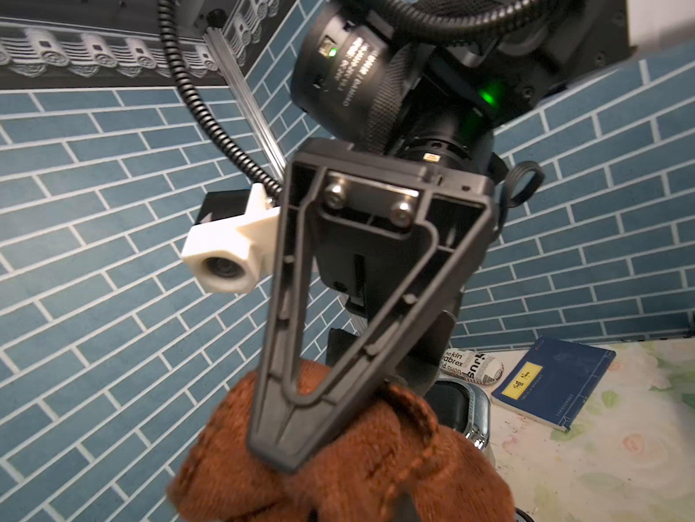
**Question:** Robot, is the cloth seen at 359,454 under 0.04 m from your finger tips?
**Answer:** yes

